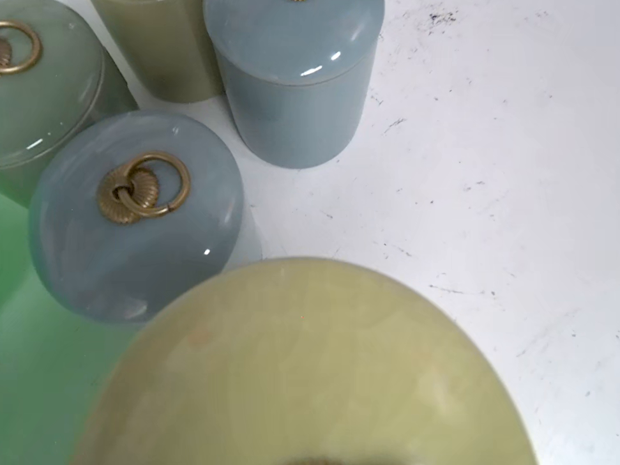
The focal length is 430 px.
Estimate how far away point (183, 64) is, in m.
0.236
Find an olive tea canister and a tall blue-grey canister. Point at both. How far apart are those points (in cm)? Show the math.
Olive tea canister: pixel (306, 406), depth ≈ 6.9 cm
Tall blue-grey canister: pixel (293, 54), depth ≈ 17.6 cm
Difference in the image plane ≈ 9.0 cm
Depth difference = 17.6 - 6.9 = 10.7 cm
Distance = √(difference in the image plane² + depth difference²) = √(9.0² + 10.7²) = 14.0 cm
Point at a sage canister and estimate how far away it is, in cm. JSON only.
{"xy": [4, 87], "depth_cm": 16.7}
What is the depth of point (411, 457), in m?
0.067
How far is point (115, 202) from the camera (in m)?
0.148
